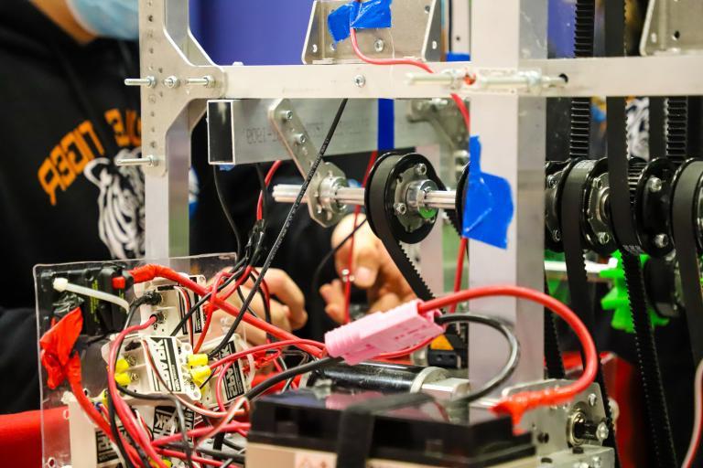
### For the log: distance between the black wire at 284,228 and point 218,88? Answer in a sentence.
The estimated distance from point 218,88 to the black wire at 284,228 is 6.3 inches.

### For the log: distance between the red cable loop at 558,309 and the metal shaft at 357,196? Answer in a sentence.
The estimated distance from the metal shaft at 357,196 to the red cable loop at 558,309 is 14.6 inches.

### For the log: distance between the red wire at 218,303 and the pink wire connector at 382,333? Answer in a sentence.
The estimated distance from the pink wire connector at 382,333 to the red wire at 218,303 is 11.5 inches.

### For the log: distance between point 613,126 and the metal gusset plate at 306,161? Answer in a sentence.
The estimated distance from the metal gusset plate at 306,161 to point 613,126 is 14.5 inches.

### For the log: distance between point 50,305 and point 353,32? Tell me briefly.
The estimated distance from point 353,32 to point 50,305 is 15.0 inches.

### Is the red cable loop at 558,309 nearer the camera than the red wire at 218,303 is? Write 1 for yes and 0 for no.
1

